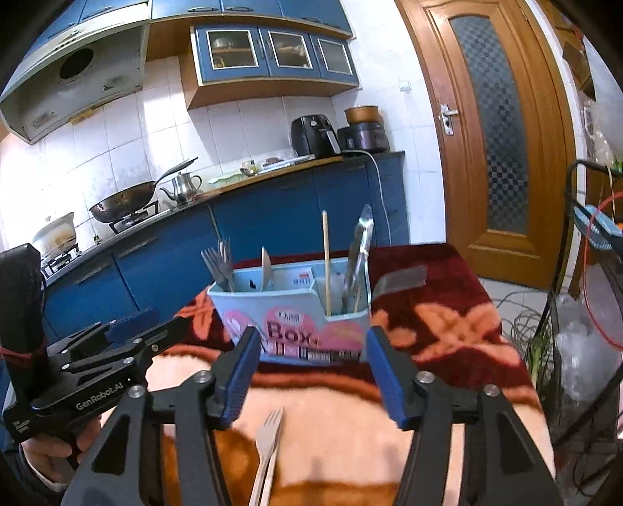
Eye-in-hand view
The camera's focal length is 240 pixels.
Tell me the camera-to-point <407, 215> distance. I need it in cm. 155.8
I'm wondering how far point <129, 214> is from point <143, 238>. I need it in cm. 28.1
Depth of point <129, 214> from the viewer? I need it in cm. 75.8
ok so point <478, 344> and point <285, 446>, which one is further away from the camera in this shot point <478, 344>
